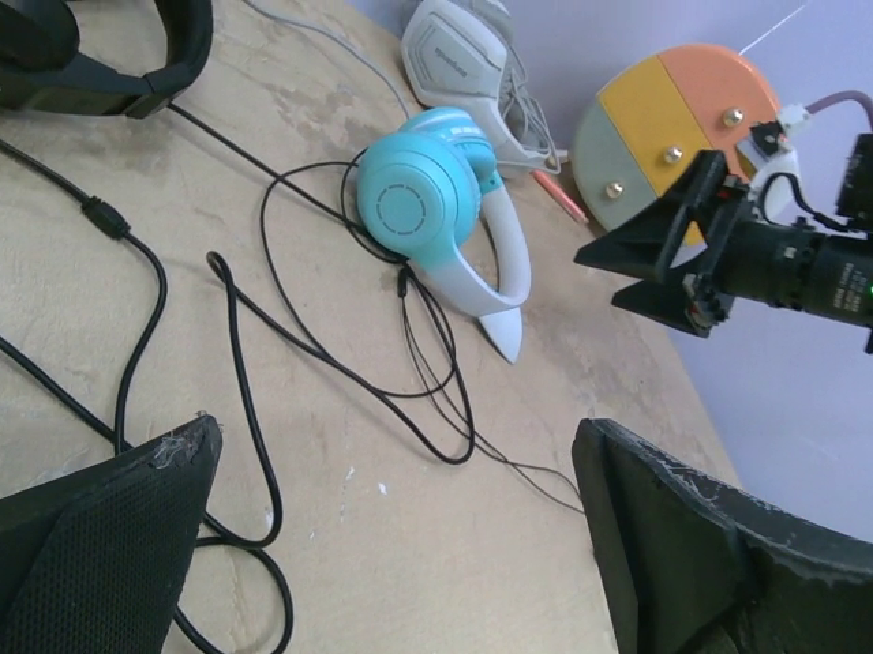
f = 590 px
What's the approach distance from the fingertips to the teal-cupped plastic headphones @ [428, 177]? 242 mm
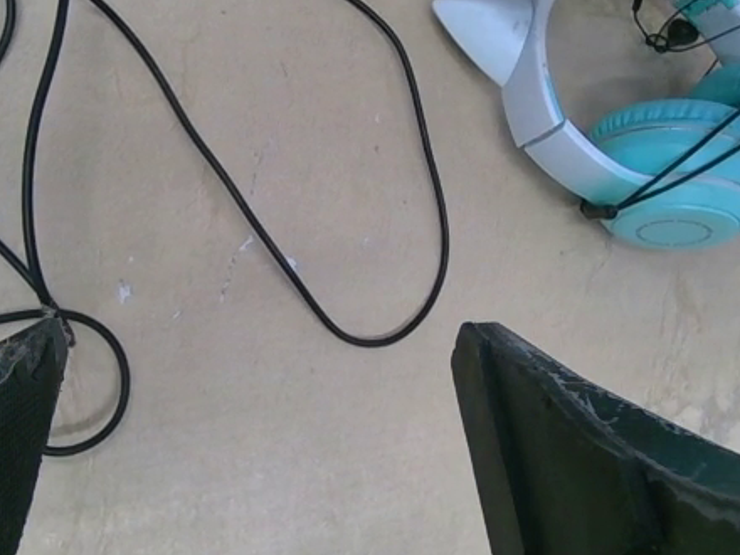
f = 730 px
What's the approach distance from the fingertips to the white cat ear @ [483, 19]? 222 mm
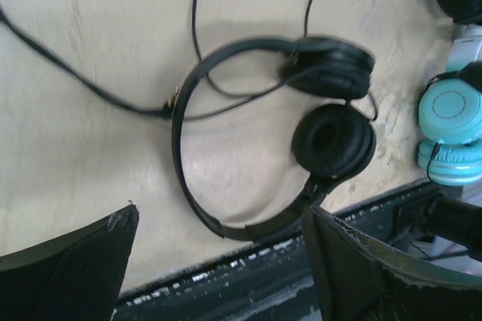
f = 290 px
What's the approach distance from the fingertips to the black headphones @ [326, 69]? 114 mm
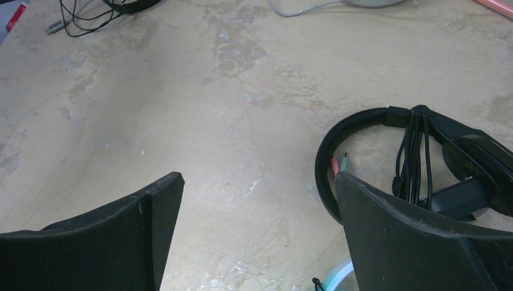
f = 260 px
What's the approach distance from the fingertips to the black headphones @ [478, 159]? 65 mm
